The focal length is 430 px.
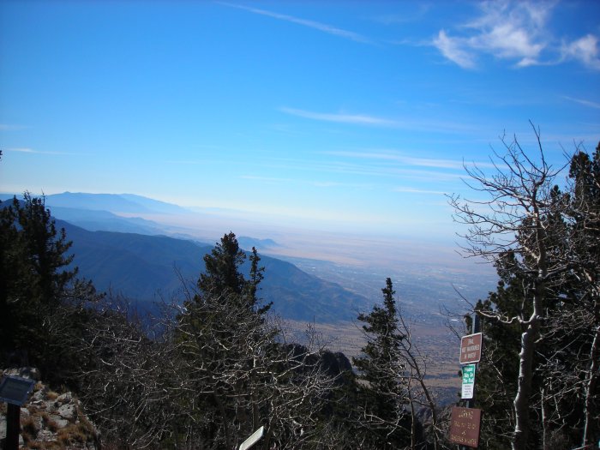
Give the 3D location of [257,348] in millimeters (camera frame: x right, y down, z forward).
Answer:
(-1025, 2983, 10469)

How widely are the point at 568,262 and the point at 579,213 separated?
78 cm

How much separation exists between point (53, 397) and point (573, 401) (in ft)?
46.9

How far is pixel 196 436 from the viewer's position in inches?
482

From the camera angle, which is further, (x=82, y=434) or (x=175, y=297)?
(x=175, y=297)

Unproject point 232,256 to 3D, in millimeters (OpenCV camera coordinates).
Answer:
(-3369, 1588, 21688)

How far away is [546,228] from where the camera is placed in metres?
6.07

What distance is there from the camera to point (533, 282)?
6.22m

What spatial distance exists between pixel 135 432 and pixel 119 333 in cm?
258

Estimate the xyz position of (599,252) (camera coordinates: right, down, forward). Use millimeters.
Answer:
(4857, 445, 7023)

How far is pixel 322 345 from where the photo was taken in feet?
35.9

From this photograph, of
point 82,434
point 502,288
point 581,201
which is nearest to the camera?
point 581,201

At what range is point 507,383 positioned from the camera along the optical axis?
14.9 metres

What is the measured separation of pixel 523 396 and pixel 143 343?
903cm

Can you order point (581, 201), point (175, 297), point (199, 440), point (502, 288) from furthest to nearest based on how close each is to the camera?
point (502, 288), point (175, 297), point (199, 440), point (581, 201)

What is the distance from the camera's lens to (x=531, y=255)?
6695mm

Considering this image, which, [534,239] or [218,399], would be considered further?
[218,399]

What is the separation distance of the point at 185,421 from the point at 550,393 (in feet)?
37.1

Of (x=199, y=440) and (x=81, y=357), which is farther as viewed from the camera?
(x=81, y=357)

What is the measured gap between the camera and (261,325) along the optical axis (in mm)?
11930

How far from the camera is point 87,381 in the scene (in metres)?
17.2

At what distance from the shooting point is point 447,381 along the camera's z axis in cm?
4450

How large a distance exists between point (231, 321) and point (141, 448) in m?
3.41
